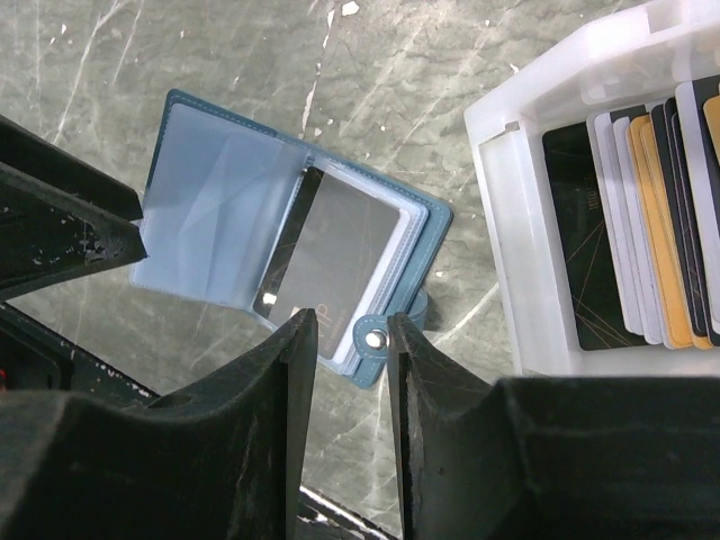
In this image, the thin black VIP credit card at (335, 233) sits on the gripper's left.
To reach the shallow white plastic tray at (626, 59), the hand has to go right.
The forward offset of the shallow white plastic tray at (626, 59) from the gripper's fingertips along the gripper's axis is 3.3 cm.
